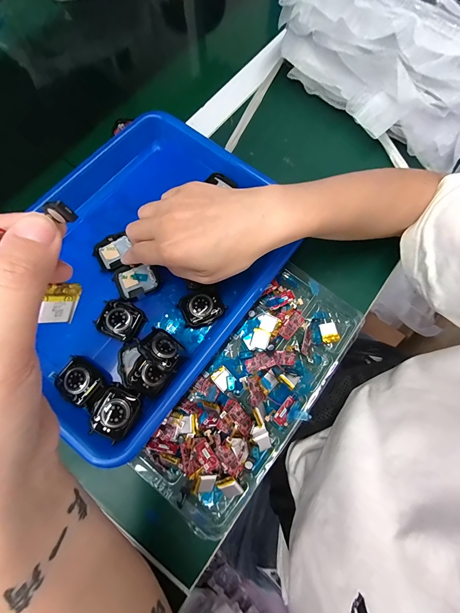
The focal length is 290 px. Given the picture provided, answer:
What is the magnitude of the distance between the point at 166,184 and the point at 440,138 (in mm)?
346

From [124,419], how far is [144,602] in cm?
12.1

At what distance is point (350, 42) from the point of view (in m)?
0.343

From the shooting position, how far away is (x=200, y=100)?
105.9 cm

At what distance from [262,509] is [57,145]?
1.226 m

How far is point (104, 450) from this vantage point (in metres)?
0.248

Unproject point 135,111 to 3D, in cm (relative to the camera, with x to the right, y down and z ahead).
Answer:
(-34.3, -70.7, 104.7)

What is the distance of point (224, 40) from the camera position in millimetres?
931

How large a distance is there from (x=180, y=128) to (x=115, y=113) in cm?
91.7

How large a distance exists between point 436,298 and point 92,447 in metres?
0.344

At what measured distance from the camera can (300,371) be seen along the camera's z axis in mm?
308

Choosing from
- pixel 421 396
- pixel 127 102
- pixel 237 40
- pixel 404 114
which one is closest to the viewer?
pixel 421 396

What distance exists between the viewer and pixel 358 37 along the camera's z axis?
1.096 ft

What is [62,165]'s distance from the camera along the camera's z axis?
1.032 m

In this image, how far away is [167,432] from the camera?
0.873 ft

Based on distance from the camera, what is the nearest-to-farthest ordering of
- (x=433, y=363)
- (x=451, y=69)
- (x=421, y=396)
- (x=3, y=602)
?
(x=3, y=602) < (x=421, y=396) < (x=433, y=363) < (x=451, y=69)

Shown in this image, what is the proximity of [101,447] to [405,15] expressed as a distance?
1.729 feet

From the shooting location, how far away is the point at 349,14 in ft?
1.061

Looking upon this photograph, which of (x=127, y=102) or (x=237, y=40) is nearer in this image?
(x=237, y=40)

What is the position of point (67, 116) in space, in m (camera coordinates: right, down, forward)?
(-0.558, -0.651, 0.990)

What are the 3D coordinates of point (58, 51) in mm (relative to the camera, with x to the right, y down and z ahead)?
(-377, -558, 633)

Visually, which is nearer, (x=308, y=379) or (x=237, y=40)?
(x=308, y=379)

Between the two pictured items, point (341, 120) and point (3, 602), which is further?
point (341, 120)
